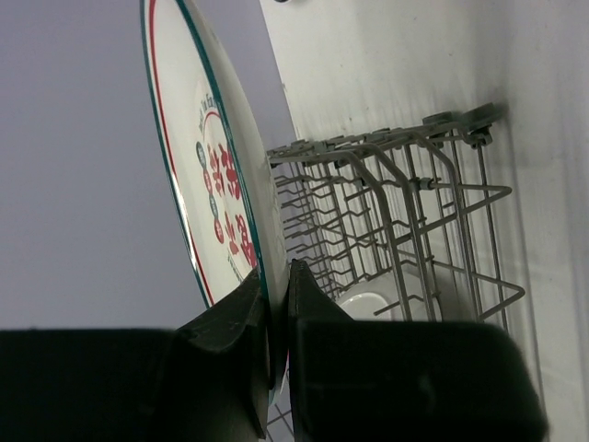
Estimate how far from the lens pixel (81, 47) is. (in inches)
The camera is 21.0 inches from pixel (81, 47).

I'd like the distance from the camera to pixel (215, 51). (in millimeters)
Its depth is about 100 millimeters.

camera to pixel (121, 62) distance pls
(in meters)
Estimated at 0.556 meters.

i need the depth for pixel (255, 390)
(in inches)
3.3 inches or so.

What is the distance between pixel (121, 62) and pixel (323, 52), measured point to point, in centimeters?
31.8 centimeters

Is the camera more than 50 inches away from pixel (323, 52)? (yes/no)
No

